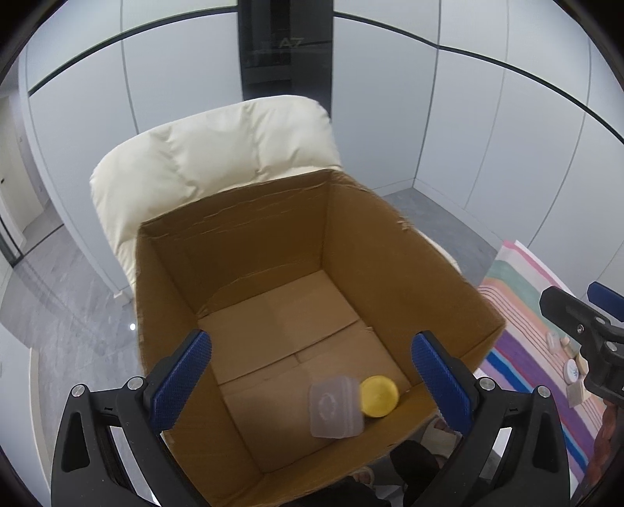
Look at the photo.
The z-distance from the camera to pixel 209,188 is 43cm.
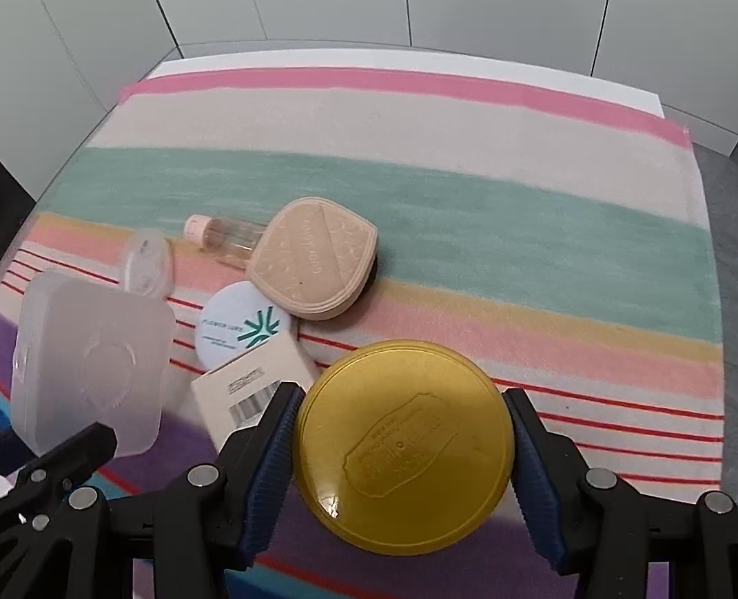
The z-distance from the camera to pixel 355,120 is 30cm.
